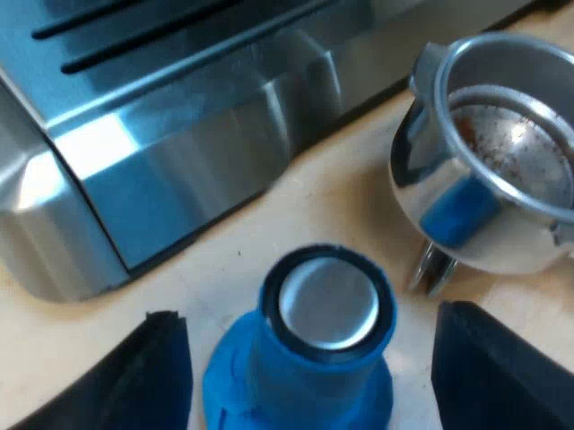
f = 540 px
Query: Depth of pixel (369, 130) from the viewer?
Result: 21.3cm.
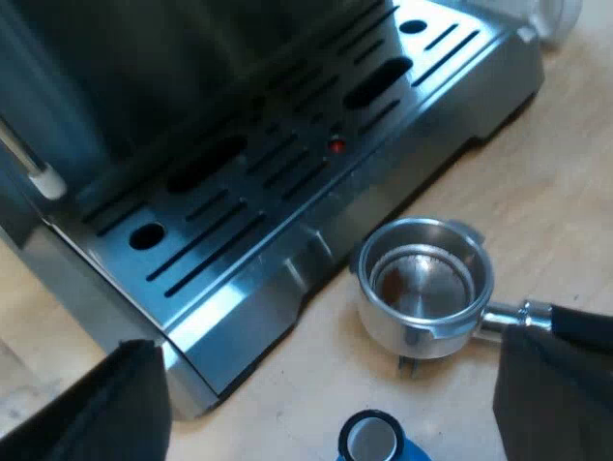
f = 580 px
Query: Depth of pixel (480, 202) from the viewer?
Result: 36.1cm.
